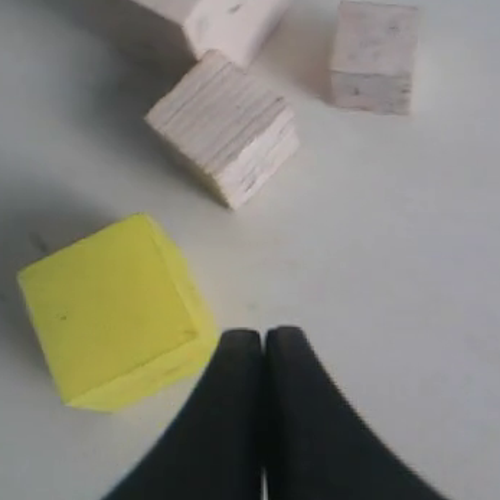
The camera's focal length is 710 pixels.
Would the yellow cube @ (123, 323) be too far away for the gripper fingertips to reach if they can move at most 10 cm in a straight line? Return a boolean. true
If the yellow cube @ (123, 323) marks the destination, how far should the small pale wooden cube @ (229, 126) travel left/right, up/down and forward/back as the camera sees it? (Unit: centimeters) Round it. 4 cm to the left, 8 cm down, 4 cm back
